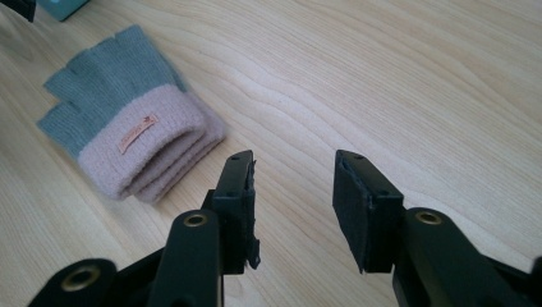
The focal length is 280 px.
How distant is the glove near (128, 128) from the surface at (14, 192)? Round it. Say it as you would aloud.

Five inches.

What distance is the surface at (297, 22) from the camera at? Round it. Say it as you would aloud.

Ten inches.

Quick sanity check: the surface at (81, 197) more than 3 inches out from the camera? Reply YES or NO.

YES.

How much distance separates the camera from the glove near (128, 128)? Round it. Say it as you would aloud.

Seven inches.

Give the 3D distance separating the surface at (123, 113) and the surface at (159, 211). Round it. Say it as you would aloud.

Three inches.

